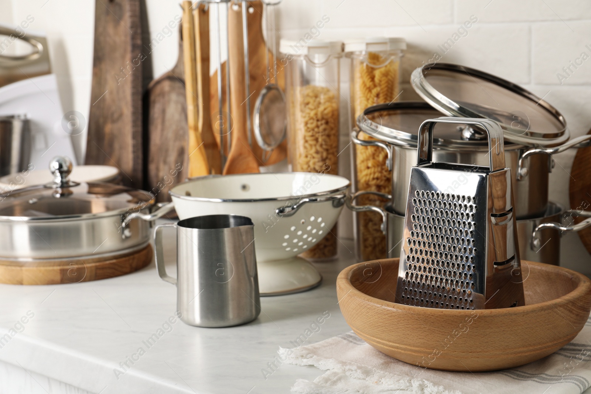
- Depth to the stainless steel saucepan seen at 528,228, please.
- The camera sees the stainless steel saucepan seen at 528,228 at a depth of 43.7 in.
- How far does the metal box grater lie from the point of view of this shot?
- In this image, the depth of the metal box grater is roughly 37.0 in.
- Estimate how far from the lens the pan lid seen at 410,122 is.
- The pan lid seen at 410,122 appears at a camera distance of 45.2 in.
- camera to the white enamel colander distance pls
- In camera coordinates, the white enamel colander has a depth of 44.9 in.
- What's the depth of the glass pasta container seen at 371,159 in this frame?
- The photo places the glass pasta container seen at 371,159 at a depth of 50.3 in.
